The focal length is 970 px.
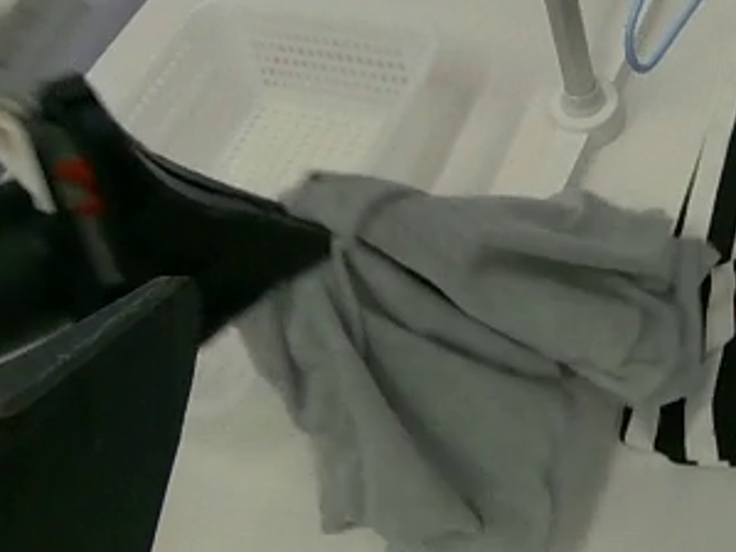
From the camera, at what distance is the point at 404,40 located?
752 mm

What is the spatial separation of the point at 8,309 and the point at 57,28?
0.09 m

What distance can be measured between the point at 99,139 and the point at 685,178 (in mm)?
509

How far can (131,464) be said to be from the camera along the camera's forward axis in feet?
0.42

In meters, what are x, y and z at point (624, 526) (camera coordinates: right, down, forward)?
(0.158, 0.153, 0.597)

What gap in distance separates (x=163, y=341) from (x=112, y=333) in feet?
0.06

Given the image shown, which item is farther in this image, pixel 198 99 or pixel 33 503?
pixel 198 99

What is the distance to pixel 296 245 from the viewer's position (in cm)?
38.9

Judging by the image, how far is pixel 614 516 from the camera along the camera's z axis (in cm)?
60.2

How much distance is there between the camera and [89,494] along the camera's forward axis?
0.381ft

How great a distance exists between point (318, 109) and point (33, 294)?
57.3 cm

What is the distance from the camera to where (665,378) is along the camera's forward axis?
0.58 m

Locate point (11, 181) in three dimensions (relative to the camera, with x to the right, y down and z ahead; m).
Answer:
(-0.114, -0.031, 0.322)

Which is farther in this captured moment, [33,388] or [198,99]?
[198,99]

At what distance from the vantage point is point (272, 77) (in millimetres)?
875

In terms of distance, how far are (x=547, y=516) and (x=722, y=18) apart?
0.45 meters

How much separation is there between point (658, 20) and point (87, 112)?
60.1 centimetres

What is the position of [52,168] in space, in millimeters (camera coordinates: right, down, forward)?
(-95, -33, 303)

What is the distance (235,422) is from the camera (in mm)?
738

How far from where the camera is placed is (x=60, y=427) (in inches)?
4.25
